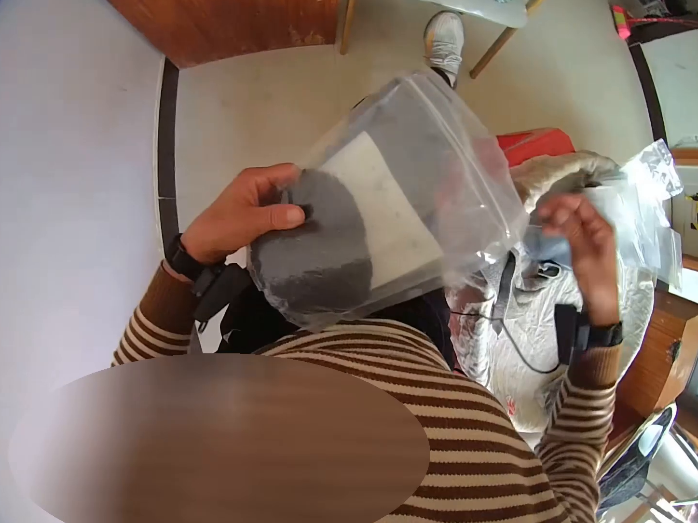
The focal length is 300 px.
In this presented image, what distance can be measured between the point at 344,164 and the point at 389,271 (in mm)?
110

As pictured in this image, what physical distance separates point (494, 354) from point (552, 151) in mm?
473

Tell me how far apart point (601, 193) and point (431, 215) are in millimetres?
437

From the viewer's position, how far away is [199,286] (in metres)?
0.271

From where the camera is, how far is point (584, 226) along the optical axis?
23.8 cm

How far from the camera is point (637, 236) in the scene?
1.086ft

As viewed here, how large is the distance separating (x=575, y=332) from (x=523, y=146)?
17.48 inches

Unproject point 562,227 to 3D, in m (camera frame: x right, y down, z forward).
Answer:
(0.227, -0.039, 0.255)

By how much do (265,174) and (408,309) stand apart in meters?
0.248

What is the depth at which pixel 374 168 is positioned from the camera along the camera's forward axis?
251mm

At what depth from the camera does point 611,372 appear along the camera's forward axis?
0.223 metres

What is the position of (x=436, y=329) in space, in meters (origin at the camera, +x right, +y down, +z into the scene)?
(0.121, 0.094, 0.394)

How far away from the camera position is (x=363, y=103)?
233 millimetres

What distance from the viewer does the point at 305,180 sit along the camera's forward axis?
0.263 metres

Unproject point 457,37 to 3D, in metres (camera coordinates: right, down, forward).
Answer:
(0.242, -0.524, 0.507)

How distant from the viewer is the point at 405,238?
260 mm

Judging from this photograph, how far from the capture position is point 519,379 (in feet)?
1.973

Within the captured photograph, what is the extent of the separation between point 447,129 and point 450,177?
0.127ft
